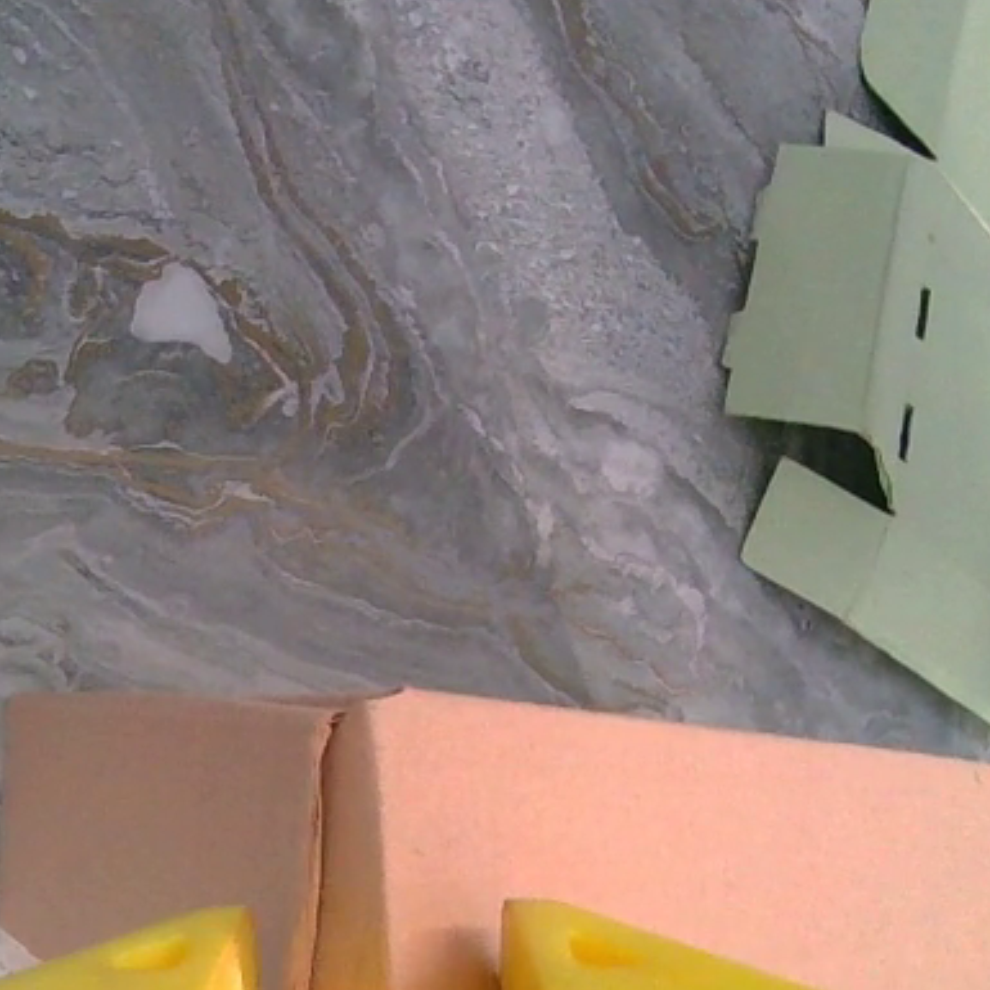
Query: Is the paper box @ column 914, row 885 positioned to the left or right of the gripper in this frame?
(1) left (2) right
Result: 2
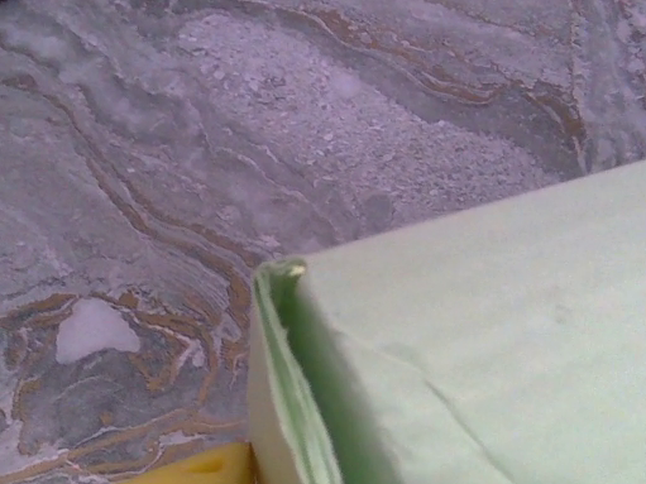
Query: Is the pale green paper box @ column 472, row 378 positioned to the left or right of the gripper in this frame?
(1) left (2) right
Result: 2
